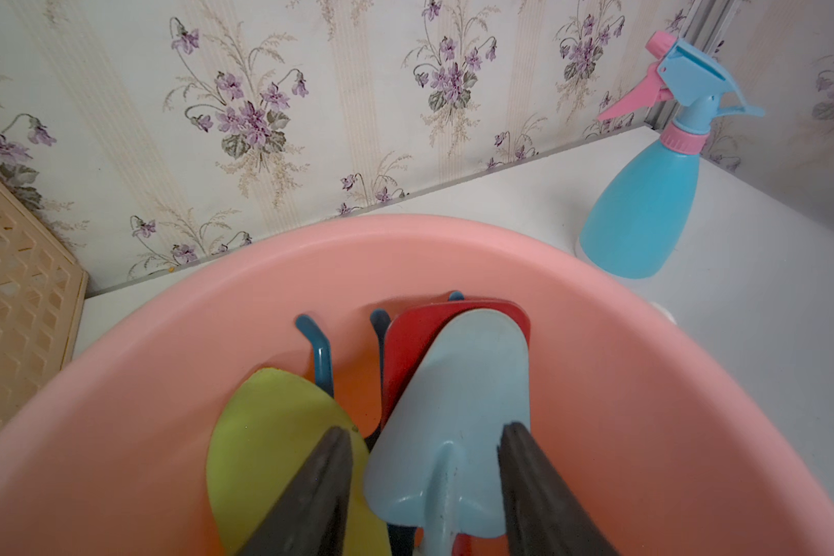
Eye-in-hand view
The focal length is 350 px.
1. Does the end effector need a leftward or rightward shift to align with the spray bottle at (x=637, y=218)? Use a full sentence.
The lateral correction needed for the spray bottle at (x=637, y=218) is to the right.
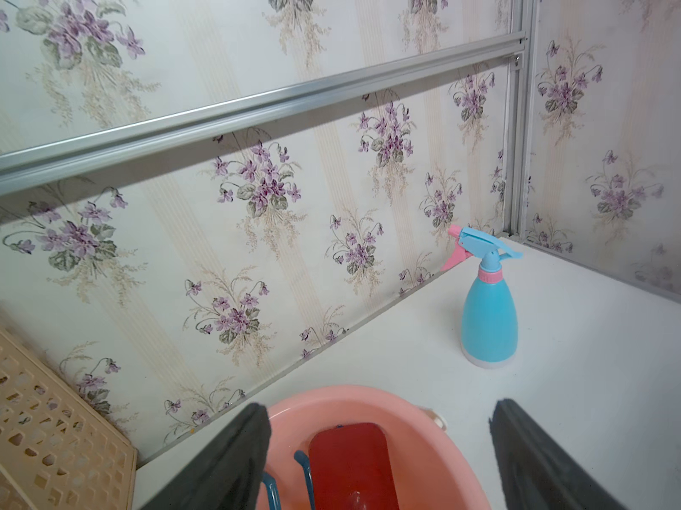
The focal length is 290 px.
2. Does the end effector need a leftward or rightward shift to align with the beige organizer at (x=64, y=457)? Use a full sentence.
The lateral correction needed for the beige organizer at (x=64, y=457) is to the left.
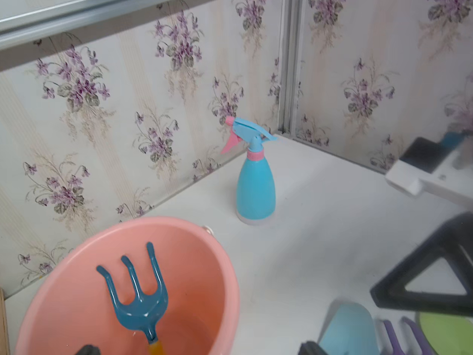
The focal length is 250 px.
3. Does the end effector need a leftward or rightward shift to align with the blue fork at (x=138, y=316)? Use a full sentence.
The lateral correction needed for the blue fork at (x=138, y=316) is to the left.
